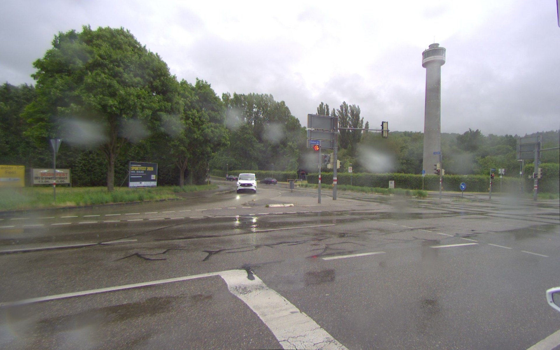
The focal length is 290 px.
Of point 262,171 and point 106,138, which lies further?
point 262,171

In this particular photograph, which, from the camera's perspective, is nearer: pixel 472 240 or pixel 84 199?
pixel 472 240

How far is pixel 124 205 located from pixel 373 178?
45081 mm

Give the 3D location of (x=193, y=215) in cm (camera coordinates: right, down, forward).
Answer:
(-339, 141, 1104)

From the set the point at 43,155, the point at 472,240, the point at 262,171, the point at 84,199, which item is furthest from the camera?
the point at 262,171

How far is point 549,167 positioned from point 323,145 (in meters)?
36.7

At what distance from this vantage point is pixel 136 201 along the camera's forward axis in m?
16.2

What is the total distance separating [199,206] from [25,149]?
113 feet

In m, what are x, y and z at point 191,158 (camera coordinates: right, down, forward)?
(-13.78, -2.79, 43.86)

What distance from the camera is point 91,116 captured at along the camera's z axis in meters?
21.2

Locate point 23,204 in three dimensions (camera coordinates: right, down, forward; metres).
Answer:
(-10.75, 1.09, 11.93)

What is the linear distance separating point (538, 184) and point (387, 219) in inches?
1656

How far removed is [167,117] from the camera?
22307 millimetres

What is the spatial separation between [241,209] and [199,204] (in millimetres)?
3041

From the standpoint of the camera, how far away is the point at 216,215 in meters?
11.0

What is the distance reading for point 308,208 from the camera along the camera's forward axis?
46.2ft

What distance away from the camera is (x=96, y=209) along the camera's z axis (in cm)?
1441

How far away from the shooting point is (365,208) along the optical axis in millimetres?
14356

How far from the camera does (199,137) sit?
2786 cm

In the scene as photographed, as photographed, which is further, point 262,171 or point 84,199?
point 262,171

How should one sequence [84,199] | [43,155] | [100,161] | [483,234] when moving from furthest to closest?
[100,161]
[43,155]
[84,199]
[483,234]

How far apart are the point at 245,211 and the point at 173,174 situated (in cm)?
3587

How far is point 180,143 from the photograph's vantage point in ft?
90.7
